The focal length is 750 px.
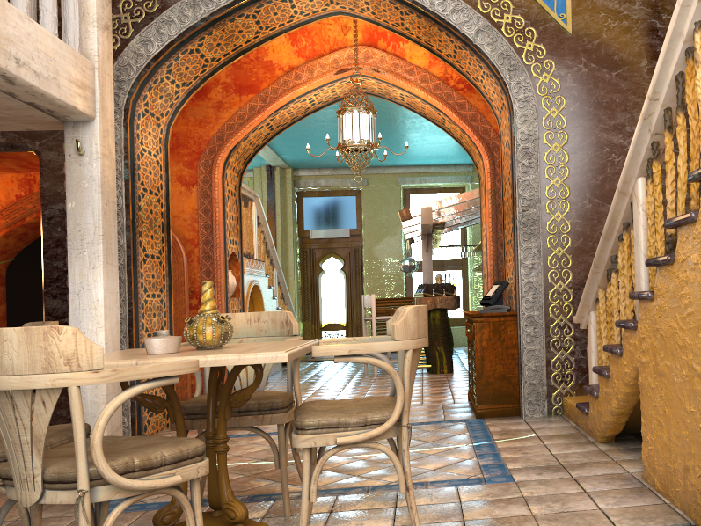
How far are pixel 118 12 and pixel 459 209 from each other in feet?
22.2

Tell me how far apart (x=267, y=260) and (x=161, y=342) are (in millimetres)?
10587

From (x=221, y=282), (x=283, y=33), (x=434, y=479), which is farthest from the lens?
(x=221, y=282)

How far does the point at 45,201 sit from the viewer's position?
25.1 feet

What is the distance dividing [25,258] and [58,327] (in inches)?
378

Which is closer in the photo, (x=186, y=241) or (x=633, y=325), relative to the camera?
(x=633, y=325)

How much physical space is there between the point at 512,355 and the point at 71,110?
14.1 feet

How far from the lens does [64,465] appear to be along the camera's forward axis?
2952mm

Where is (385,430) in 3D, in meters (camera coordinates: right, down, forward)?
(0.18, 0.80, 3.61)

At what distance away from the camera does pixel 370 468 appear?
5448 mm

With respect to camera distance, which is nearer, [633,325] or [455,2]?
[633,325]

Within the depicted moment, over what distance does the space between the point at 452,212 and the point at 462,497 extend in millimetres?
8938

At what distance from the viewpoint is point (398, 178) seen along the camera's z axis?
60.1 ft

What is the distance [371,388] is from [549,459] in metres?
5.49

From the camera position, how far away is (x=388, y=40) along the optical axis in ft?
34.3

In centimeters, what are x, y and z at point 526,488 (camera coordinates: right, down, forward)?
(109, 139, 446)

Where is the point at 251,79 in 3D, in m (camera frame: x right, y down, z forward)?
(-1.32, -2.47, 10.81)

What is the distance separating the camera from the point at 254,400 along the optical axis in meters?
4.48

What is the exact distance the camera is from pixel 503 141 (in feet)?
26.4

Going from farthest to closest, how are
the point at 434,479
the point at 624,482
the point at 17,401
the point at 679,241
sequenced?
1. the point at 434,479
2. the point at 624,482
3. the point at 679,241
4. the point at 17,401

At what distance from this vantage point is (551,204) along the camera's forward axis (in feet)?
23.5

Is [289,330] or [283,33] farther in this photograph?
[283,33]

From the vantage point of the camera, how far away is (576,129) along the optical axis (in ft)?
23.6
